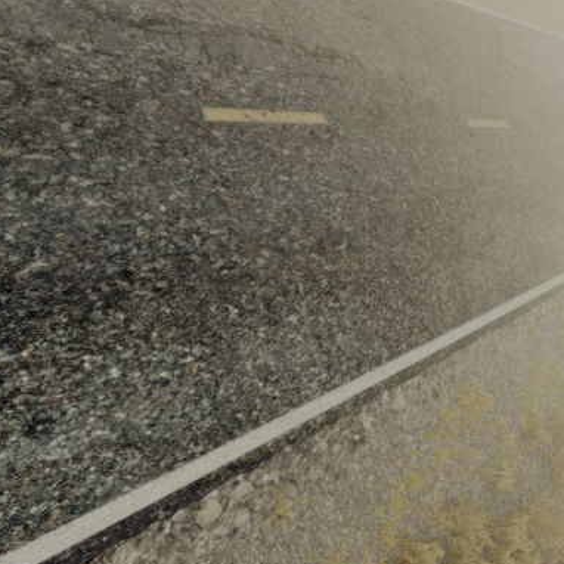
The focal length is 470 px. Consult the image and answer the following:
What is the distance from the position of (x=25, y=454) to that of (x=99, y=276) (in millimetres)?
1503

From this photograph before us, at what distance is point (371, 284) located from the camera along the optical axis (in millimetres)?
6336

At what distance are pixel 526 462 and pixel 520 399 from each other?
3.21 ft

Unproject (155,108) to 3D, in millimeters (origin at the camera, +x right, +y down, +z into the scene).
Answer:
(-1378, -1932, 5241)

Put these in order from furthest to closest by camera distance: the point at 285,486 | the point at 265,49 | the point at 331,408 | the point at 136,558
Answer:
the point at 265,49 → the point at 331,408 → the point at 285,486 → the point at 136,558

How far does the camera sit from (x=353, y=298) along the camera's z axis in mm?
6082

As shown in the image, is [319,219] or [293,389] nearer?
[293,389]

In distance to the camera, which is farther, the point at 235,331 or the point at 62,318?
the point at 235,331

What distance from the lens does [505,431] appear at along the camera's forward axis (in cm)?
728

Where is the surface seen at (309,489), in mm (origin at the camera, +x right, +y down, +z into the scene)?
(315, 2205, 5188)

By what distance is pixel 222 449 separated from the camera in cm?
464

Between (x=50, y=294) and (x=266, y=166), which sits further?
(x=266, y=166)

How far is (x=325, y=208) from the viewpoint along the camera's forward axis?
6230 millimetres

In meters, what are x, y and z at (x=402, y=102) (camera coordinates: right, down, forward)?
(2.15, -3.20, 8.08)

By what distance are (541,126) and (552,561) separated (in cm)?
975

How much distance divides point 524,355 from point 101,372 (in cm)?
715

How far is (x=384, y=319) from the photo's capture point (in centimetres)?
630

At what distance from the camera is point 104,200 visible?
4.62m

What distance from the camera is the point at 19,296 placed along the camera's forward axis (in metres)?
4.03

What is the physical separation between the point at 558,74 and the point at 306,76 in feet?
36.3

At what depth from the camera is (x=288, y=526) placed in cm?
494

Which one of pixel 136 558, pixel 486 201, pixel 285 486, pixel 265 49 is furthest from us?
pixel 486 201

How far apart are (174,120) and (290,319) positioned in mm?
2602
